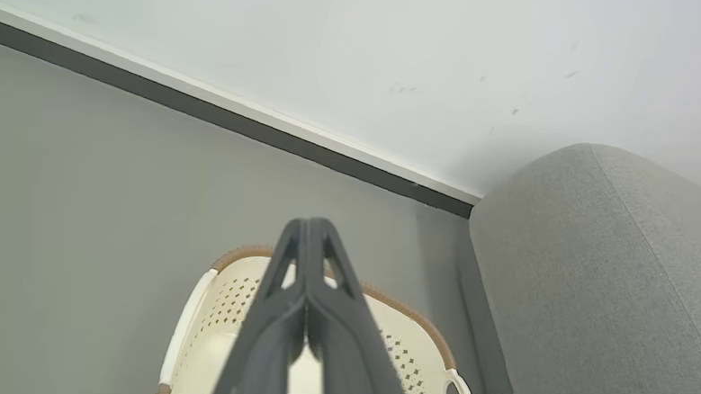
What depth does the camera see the spot at pixel x=488, y=299 at, in metres? A rough figure will do.
0.66
distance camera the spot at pixel x=296, y=88
Measure in metres. A rough figure will do.
0.73
What's the z-distance of the spot at pixel x=669, y=178 from the camera, in metres? A rough figure will do.
0.64
Tell me how far into the scene the spot at pixel x=357, y=192 sits, measured from the camera. Measure in metres. A rough figure will do.
0.84
If you measured from the camera, would the spot at pixel x=344, y=177 or the spot at pixel x=604, y=167 be closer?
spot at pixel x=604, y=167
Now find how far the spot at pixel x=112, y=387 is from the spot at pixel x=488, y=299. Measure in metres. A rough figure will do.
0.51
What depth does the camera see the spot at pixel x=112, y=387 at, in metres? A rough figure will do.
0.43
